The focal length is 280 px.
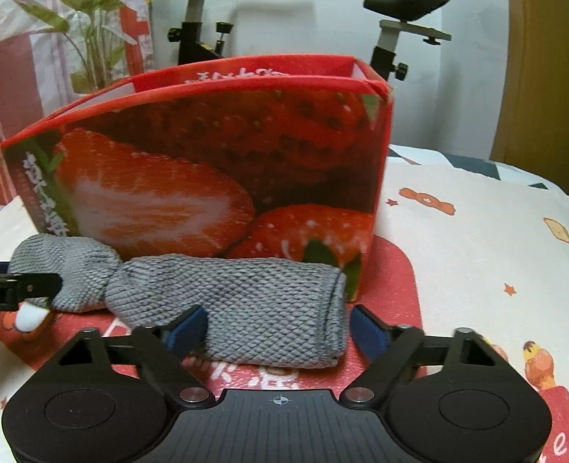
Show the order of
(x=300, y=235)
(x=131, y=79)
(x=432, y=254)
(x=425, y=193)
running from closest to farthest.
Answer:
(x=300, y=235), (x=432, y=254), (x=425, y=193), (x=131, y=79)

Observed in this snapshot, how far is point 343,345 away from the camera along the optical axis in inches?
4.87

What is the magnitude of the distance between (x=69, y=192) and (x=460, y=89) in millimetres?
937

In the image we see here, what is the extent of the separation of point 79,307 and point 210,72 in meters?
0.296

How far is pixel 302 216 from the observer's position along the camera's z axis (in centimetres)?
13.6

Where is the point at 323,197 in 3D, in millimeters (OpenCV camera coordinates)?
(18, -15, 127)

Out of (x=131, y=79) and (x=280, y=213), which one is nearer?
(x=280, y=213)

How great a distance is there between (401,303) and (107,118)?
0.680ft

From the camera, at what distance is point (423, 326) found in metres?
0.153

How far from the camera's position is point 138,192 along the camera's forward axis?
0.146 m

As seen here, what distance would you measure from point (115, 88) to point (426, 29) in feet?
2.495

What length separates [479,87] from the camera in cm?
52.0

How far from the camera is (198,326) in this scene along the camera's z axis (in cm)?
12.1

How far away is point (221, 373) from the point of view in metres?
0.138

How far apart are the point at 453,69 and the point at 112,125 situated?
98.2 cm

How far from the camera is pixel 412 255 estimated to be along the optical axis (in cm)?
20.3

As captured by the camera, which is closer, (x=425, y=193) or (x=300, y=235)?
(x=300, y=235)

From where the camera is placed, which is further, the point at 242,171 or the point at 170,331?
the point at 242,171

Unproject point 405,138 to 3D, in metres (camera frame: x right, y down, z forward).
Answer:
(0.498, -0.388, 1.042)

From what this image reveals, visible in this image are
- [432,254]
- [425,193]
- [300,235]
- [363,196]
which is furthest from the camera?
[425,193]

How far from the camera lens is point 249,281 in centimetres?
13.7

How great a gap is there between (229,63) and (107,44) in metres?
0.499

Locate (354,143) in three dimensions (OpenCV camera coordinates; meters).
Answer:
(0.029, -0.036, 0.108)
